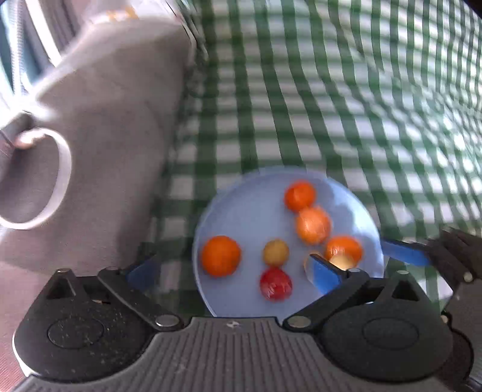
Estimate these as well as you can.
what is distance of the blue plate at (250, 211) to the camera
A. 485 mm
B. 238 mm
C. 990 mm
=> B. 238 mm
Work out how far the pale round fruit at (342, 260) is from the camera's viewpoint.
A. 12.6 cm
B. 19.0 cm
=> B. 19.0 cm
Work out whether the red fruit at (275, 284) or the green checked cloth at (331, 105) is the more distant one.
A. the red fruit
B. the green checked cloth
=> B. the green checked cloth
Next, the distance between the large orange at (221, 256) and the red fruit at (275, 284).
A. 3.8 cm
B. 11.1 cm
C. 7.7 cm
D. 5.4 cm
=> D. 5.4 cm
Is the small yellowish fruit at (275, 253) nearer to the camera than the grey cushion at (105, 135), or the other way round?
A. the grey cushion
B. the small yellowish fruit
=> A. the grey cushion
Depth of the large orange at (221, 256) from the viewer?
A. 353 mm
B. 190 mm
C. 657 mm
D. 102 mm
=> B. 190 mm
